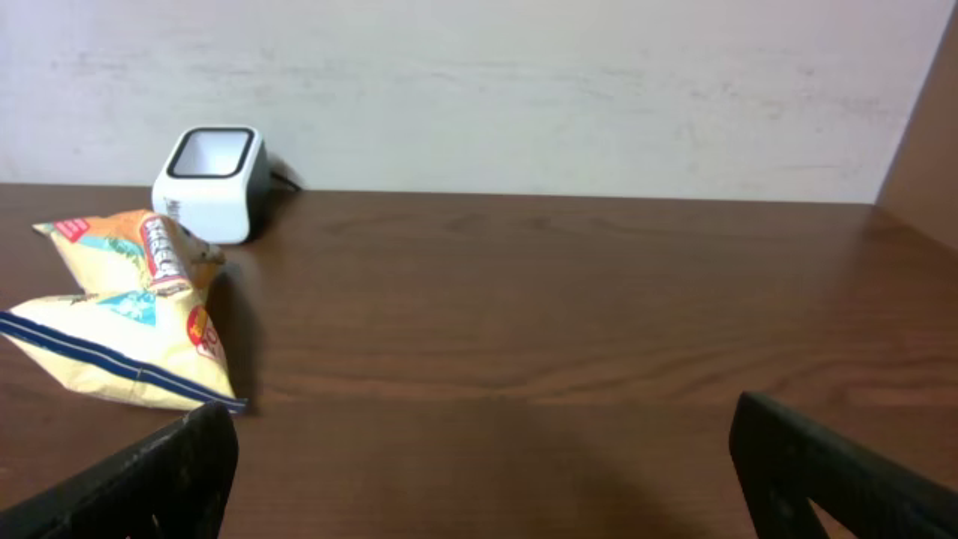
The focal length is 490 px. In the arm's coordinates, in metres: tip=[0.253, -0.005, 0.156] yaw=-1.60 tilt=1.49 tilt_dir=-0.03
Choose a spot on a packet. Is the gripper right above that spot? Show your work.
Packet: pixel (124, 343)
Spot straight below the gripper: below the image
Error right in the image ≈ -0.209 m
Error up in the image ≈ 0.161 m
Image right, in the arm's axes = (cos(yaw), sin(yaw)) = (cos(-1.60), sin(-1.60)) = (-0.029, -1.000)
Image up, in the arm's axes = (-sin(yaw), cos(yaw)) = (1.000, -0.029)
Move = error right × image right + error up × image up = -0.209 × (-0.029, -1.000) + 0.161 × (1.000, -0.029) = (0.167, 0.204) m
Goal = tip + move = (0.253, -0.005) + (0.167, 0.204) = (0.420, 0.199) m
Length of the move = √(0.167² + 0.204²) = 0.264 m
Lined up (within 0.02 m)? 0.264 ≥ 0.02, so no
